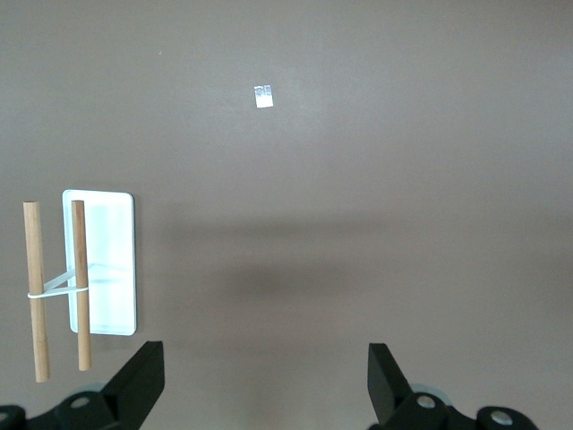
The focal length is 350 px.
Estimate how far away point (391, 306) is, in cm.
59.1
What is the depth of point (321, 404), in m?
0.625
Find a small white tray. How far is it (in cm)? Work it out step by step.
Pixel: (110, 244)
Opposite edges: (97, 191), (101, 333)
Size in pixels = √((101 − 97)² + (333 − 191)²) = 142 px
True size ≈ 24.2 cm
Distance from the camera = focal length × true size ÷ size in pixels = 350 × 24.2 ÷ 142 = 59.6 cm
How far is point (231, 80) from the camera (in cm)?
52.0
